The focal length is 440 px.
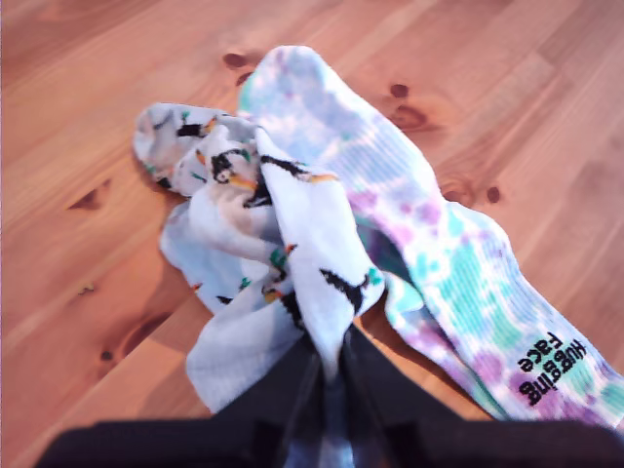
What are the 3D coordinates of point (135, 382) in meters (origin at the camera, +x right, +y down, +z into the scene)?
(-0.104, 0.081, 0.250)

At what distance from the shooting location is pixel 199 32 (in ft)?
1.14

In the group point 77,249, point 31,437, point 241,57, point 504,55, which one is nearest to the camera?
point 31,437

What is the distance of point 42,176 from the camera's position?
28.6 cm

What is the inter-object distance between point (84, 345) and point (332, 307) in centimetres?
20.1

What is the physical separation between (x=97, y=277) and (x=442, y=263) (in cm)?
20.7

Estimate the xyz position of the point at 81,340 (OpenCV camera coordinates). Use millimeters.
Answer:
(-136, 58, 254)

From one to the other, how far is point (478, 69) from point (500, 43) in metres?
0.04

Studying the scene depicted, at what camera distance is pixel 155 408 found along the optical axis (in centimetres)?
24.7

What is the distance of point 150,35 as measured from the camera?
33.9cm

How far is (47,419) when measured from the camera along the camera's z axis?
0.24 meters

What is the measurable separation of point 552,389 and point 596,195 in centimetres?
16.5

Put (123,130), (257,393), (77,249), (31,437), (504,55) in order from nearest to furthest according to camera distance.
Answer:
(257,393) < (31,437) < (77,249) < (123,130) < (504,55)

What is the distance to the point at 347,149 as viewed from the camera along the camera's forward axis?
26.4 cm

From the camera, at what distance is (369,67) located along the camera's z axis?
0.36 meters

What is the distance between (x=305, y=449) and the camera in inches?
3.67

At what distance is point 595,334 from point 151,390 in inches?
11.28

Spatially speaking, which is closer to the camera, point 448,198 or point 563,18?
point 448,198

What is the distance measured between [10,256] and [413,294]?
0.24m

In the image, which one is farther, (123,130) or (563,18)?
(563,18)

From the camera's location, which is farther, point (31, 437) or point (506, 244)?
point (506, 244)

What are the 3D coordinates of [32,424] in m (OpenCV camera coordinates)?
(-0.153, 0.099, 0.235)

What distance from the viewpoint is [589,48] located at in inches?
16.10
